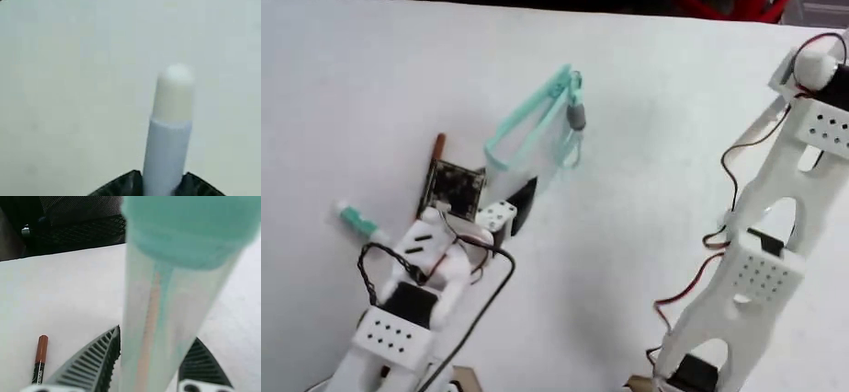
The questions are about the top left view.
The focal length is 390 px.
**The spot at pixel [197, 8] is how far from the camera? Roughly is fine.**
13 inches

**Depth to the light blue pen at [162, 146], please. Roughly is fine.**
5 inches

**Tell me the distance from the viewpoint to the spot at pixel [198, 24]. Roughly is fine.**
13 inches

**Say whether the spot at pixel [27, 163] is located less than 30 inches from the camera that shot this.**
Yep

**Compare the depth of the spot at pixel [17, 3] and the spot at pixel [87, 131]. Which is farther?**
The spot at pixel [17, 3]

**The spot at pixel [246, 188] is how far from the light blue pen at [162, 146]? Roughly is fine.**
7 inches

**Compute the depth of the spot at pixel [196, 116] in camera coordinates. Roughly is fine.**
12 inches

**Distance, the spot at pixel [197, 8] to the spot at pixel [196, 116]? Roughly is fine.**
4 inches

